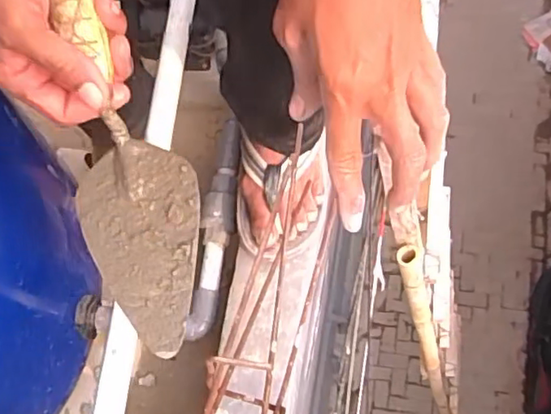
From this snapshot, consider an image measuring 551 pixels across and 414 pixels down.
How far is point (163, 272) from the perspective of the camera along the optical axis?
428 millimetres

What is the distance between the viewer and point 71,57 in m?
0.394

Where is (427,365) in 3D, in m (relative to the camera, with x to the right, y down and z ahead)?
(0.550, 0.580, 1.987)

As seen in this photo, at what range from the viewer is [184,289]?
1.390 feet

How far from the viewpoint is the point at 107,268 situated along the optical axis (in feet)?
1.423

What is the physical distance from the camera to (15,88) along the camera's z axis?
1.331 feet

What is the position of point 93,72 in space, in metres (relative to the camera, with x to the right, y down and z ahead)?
(-0.116, -0.080, 0.404)

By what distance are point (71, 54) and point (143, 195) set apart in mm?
103

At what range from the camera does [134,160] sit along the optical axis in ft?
1.470

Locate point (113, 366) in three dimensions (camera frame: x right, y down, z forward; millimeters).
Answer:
(-141, 142, 494)

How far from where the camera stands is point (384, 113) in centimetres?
35.6

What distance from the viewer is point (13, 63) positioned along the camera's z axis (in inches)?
15.57

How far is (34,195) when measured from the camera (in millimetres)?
717

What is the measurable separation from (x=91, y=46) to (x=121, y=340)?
23.8 cm

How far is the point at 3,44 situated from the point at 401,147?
242mm
